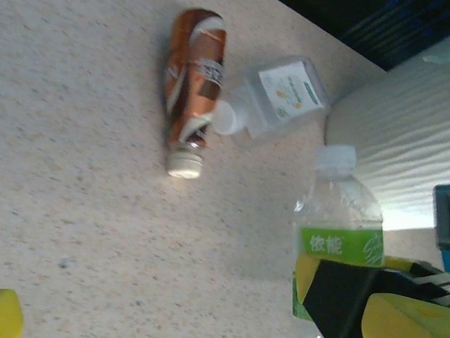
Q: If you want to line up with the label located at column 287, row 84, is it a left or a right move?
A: right
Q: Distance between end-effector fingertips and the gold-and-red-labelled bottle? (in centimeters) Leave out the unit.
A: 26.9
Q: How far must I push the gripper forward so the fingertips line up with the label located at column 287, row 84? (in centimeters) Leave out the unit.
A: 34.3
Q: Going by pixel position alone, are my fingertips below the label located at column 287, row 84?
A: yes
